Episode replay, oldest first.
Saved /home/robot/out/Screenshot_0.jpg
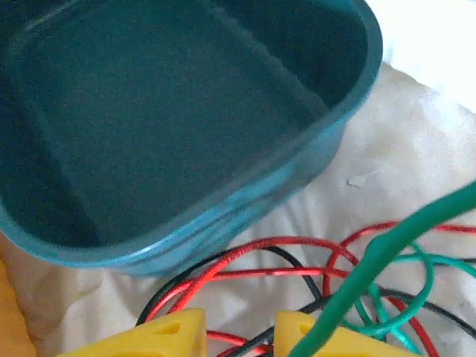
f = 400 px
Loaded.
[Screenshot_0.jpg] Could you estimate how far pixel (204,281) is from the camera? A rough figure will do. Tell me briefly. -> Pixel (204,281) sits about 7 inches away.
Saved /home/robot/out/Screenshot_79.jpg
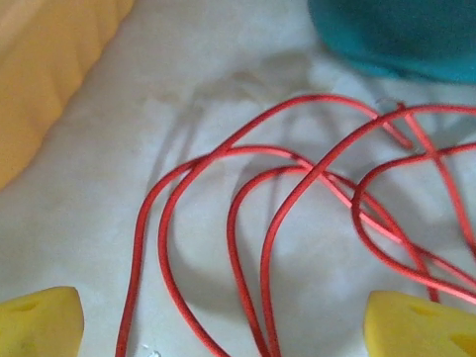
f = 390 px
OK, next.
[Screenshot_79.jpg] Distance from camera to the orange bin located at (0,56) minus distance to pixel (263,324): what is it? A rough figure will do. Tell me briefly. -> Depth difference is -2 inches.
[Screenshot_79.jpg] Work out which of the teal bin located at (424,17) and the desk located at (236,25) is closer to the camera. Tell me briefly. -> The teal bin is closest.
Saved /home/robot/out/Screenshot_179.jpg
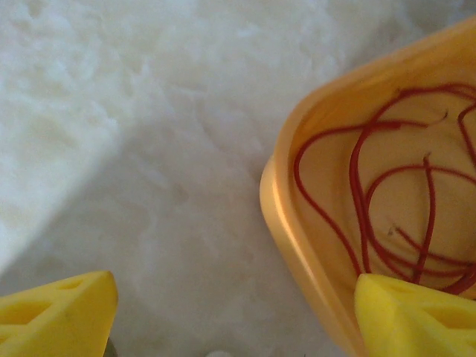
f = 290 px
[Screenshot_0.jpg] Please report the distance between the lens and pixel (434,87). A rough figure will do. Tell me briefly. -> 8 inches, roughly.
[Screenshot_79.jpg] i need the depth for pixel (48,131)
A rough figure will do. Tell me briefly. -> Roughly 6 inches.
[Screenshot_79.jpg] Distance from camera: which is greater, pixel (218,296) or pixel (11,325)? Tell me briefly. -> Pixel (218,296) lies farther out.
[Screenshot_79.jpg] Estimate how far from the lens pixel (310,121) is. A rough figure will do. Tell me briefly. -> 7 inches or so.
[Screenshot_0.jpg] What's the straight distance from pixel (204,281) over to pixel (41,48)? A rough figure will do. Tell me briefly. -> Roughly 8 inches.
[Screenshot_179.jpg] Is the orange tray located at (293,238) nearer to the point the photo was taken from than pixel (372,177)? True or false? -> True
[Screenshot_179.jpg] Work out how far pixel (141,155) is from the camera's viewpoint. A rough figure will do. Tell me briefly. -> Estimated at 7 inches.
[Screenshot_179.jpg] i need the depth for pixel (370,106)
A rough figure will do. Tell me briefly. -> Roughly 8 inches.
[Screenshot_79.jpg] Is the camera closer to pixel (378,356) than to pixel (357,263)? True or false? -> True
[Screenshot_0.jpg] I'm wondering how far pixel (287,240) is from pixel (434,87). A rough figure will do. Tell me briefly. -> Just about 5 inches.
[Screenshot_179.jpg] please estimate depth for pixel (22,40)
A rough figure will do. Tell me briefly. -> It's roughly 7 inches from the lens.
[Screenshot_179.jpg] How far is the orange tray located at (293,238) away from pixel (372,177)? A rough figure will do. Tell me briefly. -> Best guess: 4 inches.
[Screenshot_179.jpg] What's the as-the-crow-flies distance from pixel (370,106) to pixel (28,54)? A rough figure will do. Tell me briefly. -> Looks like 9 inches.
